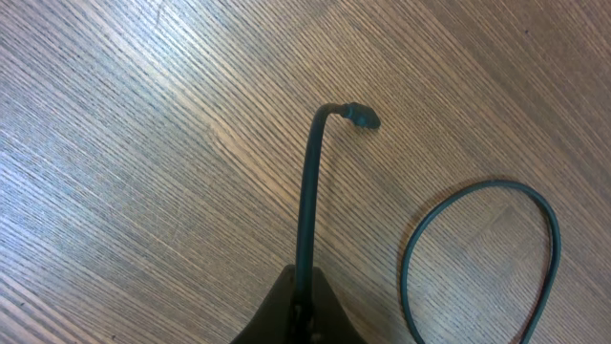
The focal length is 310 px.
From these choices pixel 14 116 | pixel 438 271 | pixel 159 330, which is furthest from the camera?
pixel 438 271

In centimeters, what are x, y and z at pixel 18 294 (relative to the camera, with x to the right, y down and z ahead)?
(-15.0, 6.4, 16.1)

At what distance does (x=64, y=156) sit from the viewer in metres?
0.155

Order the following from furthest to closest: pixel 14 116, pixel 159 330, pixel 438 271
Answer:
pixel 438 271, pixel 159 330, pixel 14 116

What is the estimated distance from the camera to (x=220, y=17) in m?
0.157

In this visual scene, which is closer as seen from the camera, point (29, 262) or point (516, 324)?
point (29, 262)

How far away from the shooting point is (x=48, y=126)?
15.2 centimetres

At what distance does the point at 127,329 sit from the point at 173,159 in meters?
0.100

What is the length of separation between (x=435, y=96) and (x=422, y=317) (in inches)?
5.48

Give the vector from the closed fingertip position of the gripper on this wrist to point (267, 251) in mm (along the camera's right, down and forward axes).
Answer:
(-21, 11, 82)

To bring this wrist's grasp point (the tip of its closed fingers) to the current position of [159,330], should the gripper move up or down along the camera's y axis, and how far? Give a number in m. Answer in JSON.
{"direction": "down", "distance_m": 0.055}

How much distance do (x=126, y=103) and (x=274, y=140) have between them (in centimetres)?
7.7

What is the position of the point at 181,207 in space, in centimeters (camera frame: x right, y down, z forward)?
(-6.7, 1.9, 16.7)

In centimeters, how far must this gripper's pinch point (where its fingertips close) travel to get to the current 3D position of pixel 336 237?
8.9

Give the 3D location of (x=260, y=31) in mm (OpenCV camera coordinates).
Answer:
(-24, -74, 160)

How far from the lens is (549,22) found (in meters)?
0.183

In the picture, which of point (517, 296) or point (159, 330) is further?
point (517, 296)

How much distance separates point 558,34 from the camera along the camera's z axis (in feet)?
0.605

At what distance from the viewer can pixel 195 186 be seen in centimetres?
16.6

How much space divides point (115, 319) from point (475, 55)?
0.832 ft

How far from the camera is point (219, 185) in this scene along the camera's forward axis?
16.8 centimetres

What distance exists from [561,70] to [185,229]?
0.243 meters

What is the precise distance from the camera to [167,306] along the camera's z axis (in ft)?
0.567

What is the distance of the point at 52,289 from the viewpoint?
163 mm

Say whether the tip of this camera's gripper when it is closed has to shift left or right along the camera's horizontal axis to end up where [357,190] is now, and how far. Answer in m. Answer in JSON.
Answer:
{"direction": "right", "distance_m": 0.031}

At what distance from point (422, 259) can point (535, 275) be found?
0.085 m
